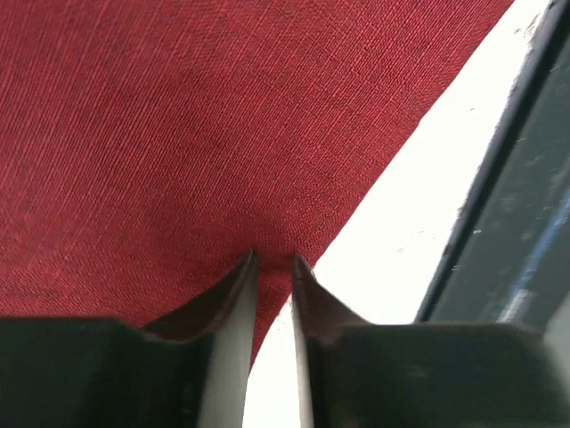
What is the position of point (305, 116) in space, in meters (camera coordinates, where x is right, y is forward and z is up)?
(0.006, 0.119, 0.035)

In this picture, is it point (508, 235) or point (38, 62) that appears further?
point (508, 235)

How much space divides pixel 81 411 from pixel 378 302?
184mm

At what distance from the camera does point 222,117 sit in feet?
0.375

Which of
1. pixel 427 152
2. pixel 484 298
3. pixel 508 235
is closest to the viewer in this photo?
pixel 427 152

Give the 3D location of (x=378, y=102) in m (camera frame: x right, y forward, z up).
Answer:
(0.032, 0.124, 0.041)

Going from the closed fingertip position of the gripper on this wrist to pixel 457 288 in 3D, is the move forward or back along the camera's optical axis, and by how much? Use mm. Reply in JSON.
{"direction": "forward", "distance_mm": 67}

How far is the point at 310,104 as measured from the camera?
0.386ft

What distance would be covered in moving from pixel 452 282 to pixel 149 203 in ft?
0.592

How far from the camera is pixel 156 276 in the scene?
137mm

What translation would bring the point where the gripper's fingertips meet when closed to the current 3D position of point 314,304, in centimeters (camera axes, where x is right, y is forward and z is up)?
(1.3, -6.0, -0.3)

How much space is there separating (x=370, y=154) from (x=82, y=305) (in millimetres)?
125

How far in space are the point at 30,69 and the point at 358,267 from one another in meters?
0.151

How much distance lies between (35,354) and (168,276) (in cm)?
10.9

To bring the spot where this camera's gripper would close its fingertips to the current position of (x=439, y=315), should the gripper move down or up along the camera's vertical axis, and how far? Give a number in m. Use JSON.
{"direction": "down", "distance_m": 0.044}

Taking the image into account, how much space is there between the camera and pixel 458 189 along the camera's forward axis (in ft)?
0.578

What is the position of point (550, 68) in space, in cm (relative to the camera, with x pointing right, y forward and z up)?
(12.2, 16.0, 6.9)

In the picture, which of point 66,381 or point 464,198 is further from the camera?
point 464,198

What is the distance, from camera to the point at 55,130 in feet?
0.338

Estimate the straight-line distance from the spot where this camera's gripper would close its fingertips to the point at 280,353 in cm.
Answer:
7.0

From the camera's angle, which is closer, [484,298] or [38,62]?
[38,62]

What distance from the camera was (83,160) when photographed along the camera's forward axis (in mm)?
109

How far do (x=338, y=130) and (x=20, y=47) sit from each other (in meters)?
0.097

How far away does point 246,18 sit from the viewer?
0.338 feet

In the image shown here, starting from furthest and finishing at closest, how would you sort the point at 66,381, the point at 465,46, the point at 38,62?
the point at 465,46 → the point at 38,62 → the point at 66,381

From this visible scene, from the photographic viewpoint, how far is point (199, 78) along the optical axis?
107mm

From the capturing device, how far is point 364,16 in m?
0.110
